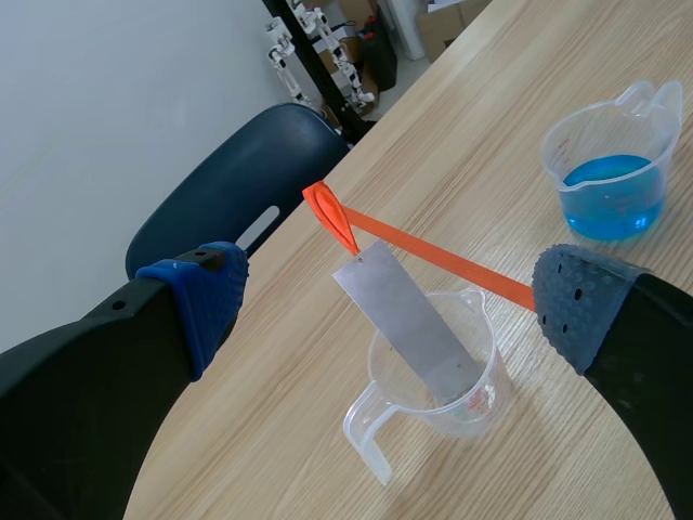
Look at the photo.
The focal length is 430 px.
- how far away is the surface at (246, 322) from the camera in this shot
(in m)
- approximately 0.550 metres
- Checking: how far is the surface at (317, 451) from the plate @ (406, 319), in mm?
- approximately 162 millimetres
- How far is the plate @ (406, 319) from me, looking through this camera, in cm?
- approximately 32.3 centimetres
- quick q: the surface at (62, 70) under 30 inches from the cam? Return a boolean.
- false
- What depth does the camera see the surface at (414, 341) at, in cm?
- approximately 32.9 centimetres
